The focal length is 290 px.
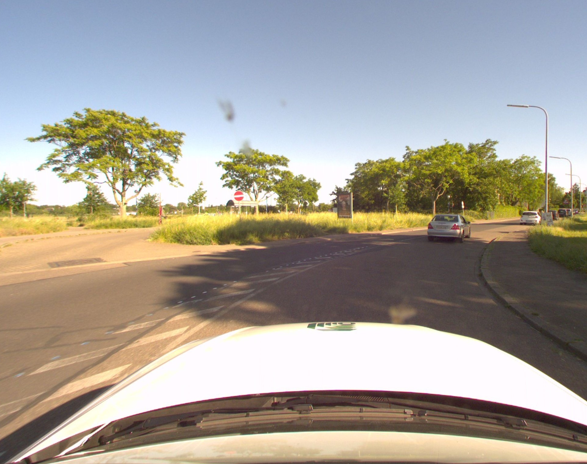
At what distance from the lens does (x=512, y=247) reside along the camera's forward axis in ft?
36.7

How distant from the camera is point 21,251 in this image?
46.2 ft

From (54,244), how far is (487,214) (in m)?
52.8

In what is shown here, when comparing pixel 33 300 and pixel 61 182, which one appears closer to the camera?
pixel 33 300

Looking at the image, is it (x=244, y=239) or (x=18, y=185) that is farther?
(x=18, y=185)

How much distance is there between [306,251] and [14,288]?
7.87 m

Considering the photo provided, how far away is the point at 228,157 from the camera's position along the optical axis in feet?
153

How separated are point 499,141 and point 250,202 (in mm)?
42038

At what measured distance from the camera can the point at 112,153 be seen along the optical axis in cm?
3410

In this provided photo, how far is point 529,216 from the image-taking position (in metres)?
27.9

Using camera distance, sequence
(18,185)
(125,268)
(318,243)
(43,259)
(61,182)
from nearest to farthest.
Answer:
(125,268), (43,259), (318,243), (61,182), (18,185)

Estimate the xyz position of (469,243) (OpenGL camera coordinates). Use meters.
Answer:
(8.71, -0.58, -13.67)

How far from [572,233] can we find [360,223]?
12697mm

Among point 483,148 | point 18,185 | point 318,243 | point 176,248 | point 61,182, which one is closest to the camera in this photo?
point 176,248

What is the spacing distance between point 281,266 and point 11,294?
5.46m

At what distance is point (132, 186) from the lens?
37.5m

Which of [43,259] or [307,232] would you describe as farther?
[307,232]

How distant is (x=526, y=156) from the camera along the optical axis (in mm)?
59396

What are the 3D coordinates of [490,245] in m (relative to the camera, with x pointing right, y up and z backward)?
(8.73, -0.62, -12.13)

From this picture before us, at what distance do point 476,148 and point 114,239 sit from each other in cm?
4843

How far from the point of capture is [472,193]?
46.0 meters

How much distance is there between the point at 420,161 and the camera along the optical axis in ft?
139

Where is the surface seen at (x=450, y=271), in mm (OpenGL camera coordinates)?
(4201, -1047, -7511)
